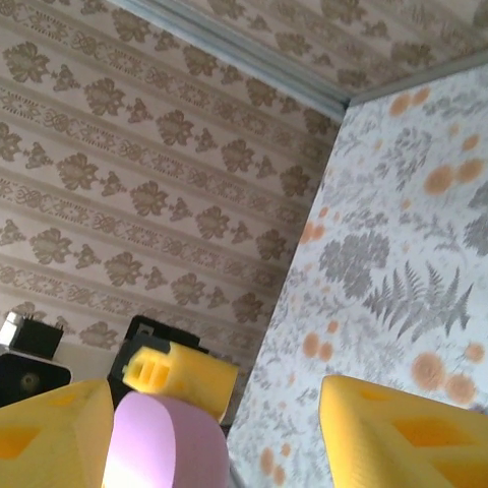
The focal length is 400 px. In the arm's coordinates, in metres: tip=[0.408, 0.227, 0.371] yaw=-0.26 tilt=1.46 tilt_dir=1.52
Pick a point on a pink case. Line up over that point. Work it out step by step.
Pink case: at (163, 442)
Spot straight below the gripper: right of the image
Gap right in the image ≈ -0.049 m
Gap up in the image ≈ 0.011 m
Image right, in the arm's axes = (cos(yaw), sin(yaw)) = (cos(-0.26), sin(-0.26)) = (0.966, -0.257)
Image up, in the arm's axes = (-sin(yaw), cos(yaw)) = (0.257, 0.966)
Move = gap right * image right + gap up * image up = -0.049 * (0.966, -0.257) + 0.011 * (0.257, 0.966) = (-0.045, 0.023) m
New position = tip + move = (0.408, 0.227) + (-0.045, 0.023) = (0.363, 0.250) m
Length of the move = sqrt((-0.045)^2 + 0.023^2) = 0.051 m
Already lined up (within 0.02 m)? 0.051 >= 0.02, so no
